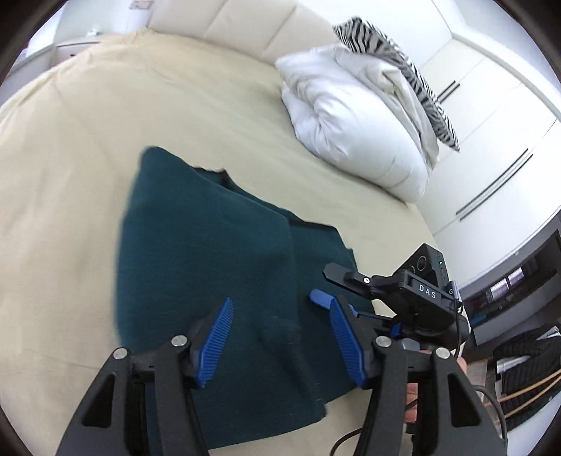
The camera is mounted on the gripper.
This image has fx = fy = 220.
(1) Need the farther of the point at (213, 73) and the point at (354, 296) from the camera. Reply in plain English.
Solution: The point at (213, 73) is deeper.
(2) Estimate the camera's range to the point at (168, 101). Use centimeters. Reply in plain English.
Solution: That's 30.8 cm.
(3) Depth of the point at (323, 285) from the viewer? Use centimeters. Reply in plain English.
Solution: The camera is 26.1 cm from the point at (323, 285).
(4) Of the point at (268, 185) and the point at (372, 126), which has the smaller depth? Reply in plain English.
Solution: The point at (268, 185) is nearer the lens.
(5) Range to the point at (453, 165)? Use centimeters. Reply in plain English.
Solution: Estimated at 122.3 cm.
